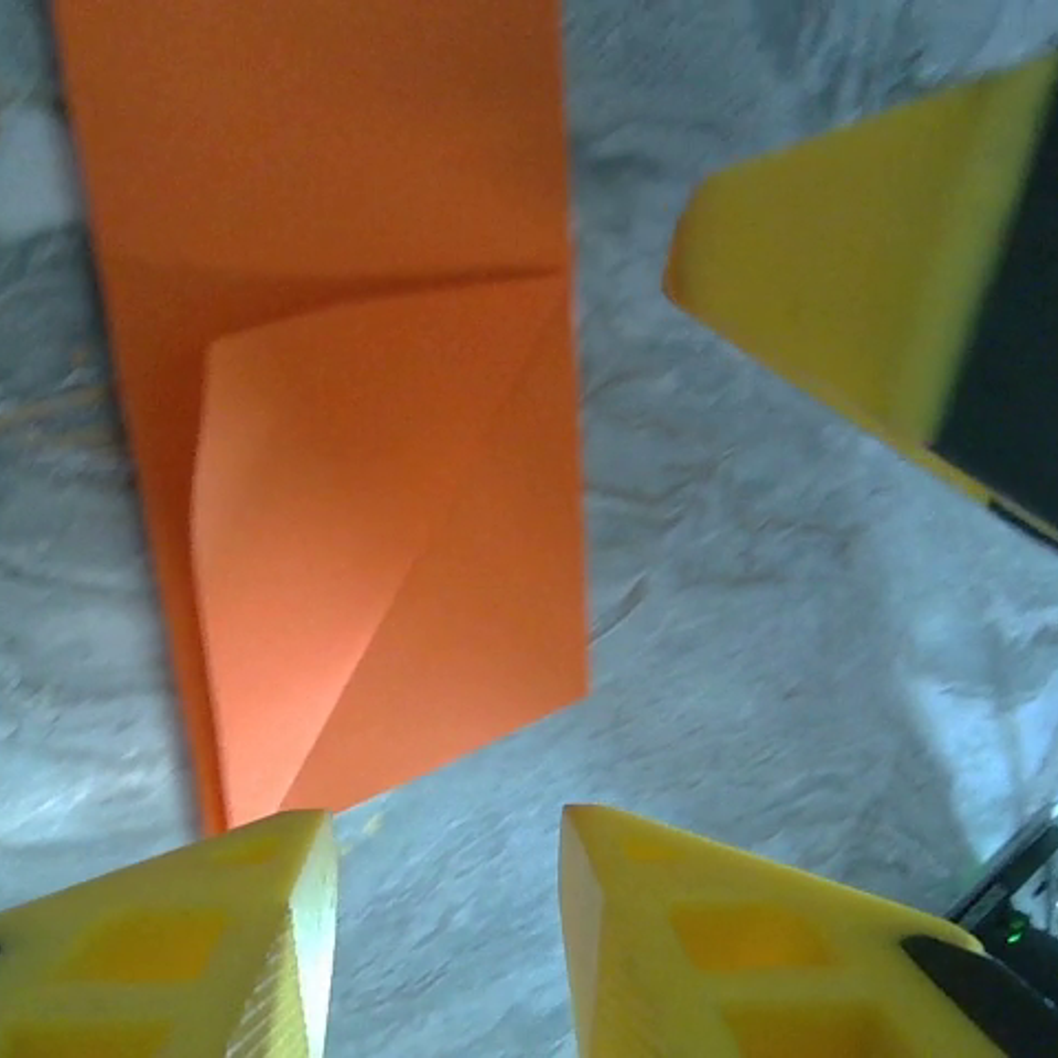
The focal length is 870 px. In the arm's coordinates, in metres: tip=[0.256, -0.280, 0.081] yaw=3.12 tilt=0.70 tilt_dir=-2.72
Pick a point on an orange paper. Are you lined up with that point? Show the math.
Orange paper: pixel (329, 181)
Where the gripper would land if lowered vertically: (203, 687)
Gap right in the picture ≈ 0.025 m
Gap up in the picture ≈ 0.084 m
Picture right, in the arm's axes = (cos(yaw), sin(yaw)) = (cos(3.12), sin(3.12)) = (-1.000, 0.022)
Picture up, in the arm's axes = (-sin(yaw), cos(yaw)) = (-0.022, -1.000)
Move = gap right · picture right + gap up · picture up = 0.025 · (-1.000, 0.022) + 0.084 · (-0.022, -1.000) = (-0.027, -0.083) m
Goal = tip + move = (0.256, -0.280) + (-0.027, -0.083) = (0.229, -0.363) m
Distance to move = √((-0.027)² + (-0.083)²) = 0.087 m
Lined up (within 0.02 m)? 0.087 ≥ 0.02, so no
